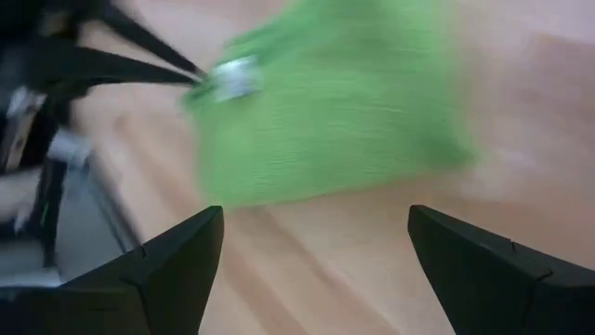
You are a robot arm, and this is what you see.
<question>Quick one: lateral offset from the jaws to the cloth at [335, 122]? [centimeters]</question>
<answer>Right by 1.0cm</answer>
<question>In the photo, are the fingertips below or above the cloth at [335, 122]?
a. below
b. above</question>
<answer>a</answer>
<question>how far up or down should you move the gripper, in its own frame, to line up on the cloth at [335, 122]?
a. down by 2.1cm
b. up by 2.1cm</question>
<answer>b</answer>
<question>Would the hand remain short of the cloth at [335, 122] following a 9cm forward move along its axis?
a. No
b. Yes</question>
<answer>a</answer>
